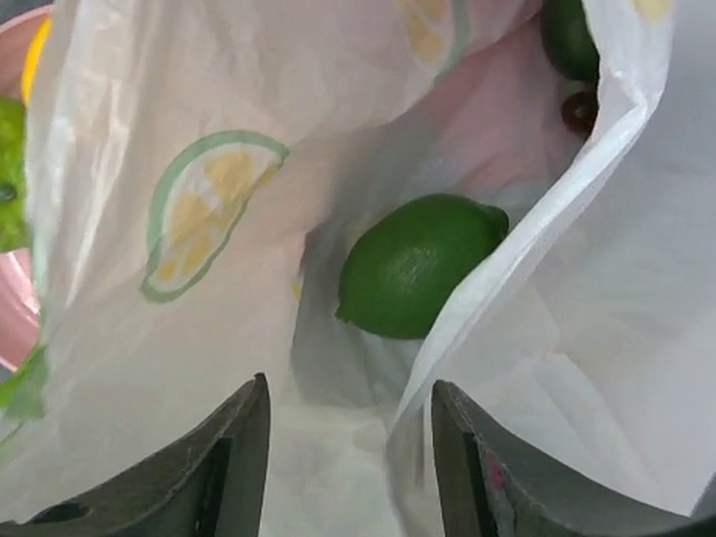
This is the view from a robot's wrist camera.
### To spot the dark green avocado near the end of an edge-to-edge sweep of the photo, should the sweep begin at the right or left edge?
left

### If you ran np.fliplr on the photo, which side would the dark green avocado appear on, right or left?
left

